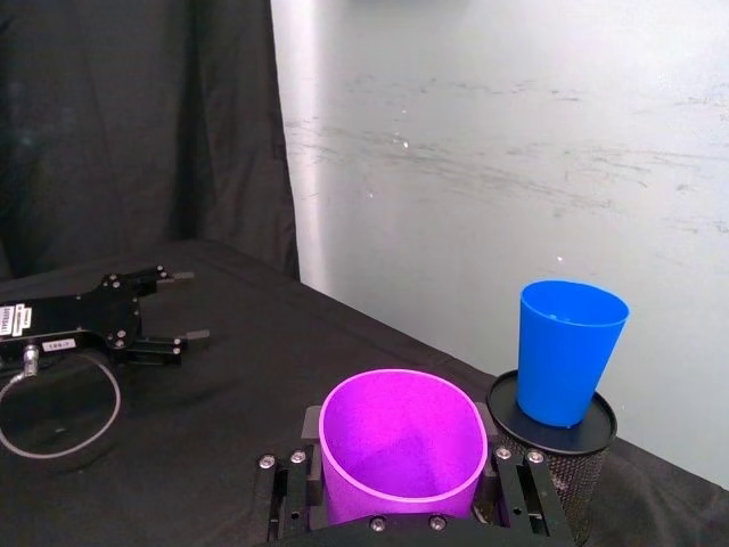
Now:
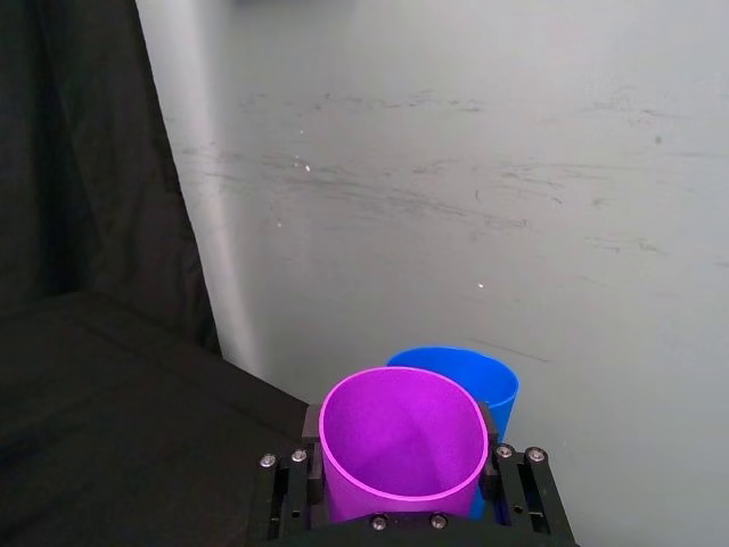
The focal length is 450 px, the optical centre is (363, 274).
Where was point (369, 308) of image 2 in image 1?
[449, 274]
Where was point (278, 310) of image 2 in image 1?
[359, 273]
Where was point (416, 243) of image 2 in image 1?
[502, 217]
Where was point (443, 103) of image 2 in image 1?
[544, 92]
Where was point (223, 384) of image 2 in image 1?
[340, 317]
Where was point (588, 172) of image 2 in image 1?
[675, 160]
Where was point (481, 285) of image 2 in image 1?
[560, 258]
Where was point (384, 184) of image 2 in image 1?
[478, 162]
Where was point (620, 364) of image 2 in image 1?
[686, 335]
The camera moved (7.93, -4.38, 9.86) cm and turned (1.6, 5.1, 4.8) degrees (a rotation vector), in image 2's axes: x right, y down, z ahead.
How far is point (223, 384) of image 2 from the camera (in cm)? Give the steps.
Match in image 1: (340, 317)
Lens distortion: small
With the camera's turn undone = (340, 317) rotated by (-1.6, -5.1, -4.8) degrees = (304, 334)
Disparity in x = 304 − 223 = 81 px
Pixels from centre = 304 − 363 = -59 px
Depth = (focal length × move right − pixels from centre × move ahead) ÷ disparity = (450 × 7.93 − (-59) × 9.86) ÷ 81 = (3568.5 − (-581.74)) ÷ 81 = 4150.24 ÷ 81 = 51.2 cm
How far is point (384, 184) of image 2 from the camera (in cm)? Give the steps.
Match in image 1: (478, 162)
Lens distortion: small
With the camera's turn undone = (478, 162) rotated by (-1.6, -5.1, -4.8) degrees = (427, 170)
Disparity in x = 427 − 384 = 43 px
Pixels from centre = 427 − 363 = 64 px
Depth = (focal length × move right − pixels from centre × move ahead) ÷ disparity = (450 × 7.93 − 64 × 9.86) ÷ 43 = (3568.5 − 631.04) ÷ 43 = 2937.46 ÷ 43 = 68.3 cm
